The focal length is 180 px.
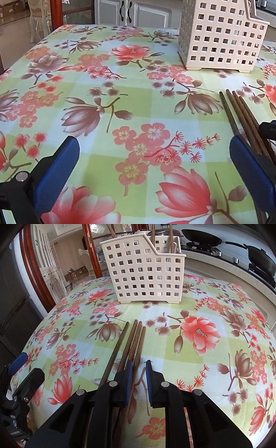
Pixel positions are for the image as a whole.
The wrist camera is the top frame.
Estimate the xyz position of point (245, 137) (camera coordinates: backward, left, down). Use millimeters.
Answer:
(-187, -124, 34)

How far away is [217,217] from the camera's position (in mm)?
126

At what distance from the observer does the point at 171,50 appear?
0.35 m

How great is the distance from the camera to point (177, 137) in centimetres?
19.1

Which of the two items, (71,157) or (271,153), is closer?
(71,157)

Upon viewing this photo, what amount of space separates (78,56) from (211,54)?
0.24 meters

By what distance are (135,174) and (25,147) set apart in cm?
12.2

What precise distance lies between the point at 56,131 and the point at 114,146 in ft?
0.23

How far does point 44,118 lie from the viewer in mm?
205

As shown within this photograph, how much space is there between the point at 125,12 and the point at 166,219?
42.01 inches

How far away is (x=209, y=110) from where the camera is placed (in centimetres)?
22.3

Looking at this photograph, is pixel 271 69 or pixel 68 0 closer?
pixel 271 69

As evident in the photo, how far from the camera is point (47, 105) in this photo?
0.22 m

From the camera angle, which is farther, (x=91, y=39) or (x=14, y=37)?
(x=14, y=37)

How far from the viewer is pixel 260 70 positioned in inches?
12.30

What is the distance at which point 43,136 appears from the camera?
186mm

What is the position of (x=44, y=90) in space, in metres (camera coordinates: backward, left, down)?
(-0.245, 0.139, -0.028)

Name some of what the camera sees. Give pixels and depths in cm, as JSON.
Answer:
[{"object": "basket", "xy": [221, 30], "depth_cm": 24.4}, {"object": "chopsticks", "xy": [241, 119], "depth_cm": 20.6}]
